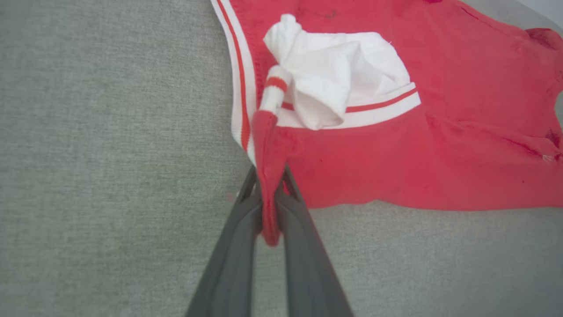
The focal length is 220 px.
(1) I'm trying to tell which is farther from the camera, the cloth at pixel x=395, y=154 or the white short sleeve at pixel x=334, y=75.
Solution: the cloth
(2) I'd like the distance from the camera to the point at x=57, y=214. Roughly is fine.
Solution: roughly 11 cm
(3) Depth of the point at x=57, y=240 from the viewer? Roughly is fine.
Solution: roughly 11 cm
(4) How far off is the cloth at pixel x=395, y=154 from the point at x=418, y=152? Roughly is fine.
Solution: roughly 3 cm
